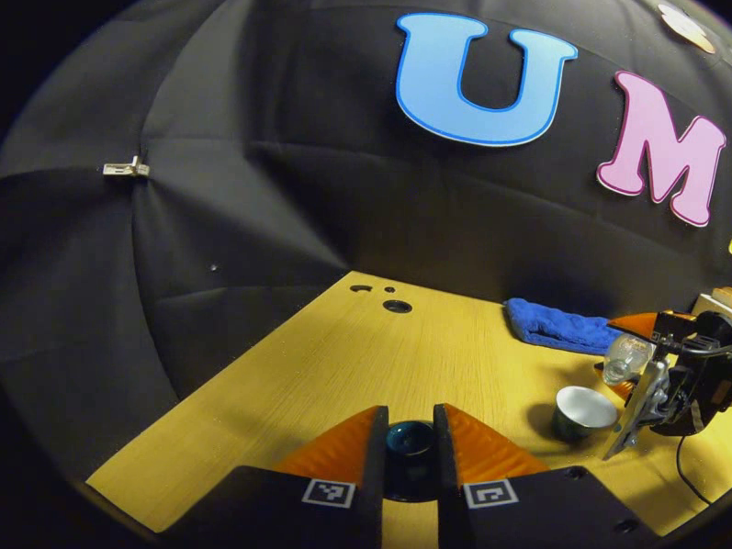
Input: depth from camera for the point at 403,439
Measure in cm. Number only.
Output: 11.1
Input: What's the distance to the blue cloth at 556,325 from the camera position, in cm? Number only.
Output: 48.2
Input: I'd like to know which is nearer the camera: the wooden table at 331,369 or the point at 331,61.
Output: wooden table at 331,369
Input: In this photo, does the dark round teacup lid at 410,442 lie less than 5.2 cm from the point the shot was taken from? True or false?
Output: False
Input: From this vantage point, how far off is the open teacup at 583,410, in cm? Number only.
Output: 23.0
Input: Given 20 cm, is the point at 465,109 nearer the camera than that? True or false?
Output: False
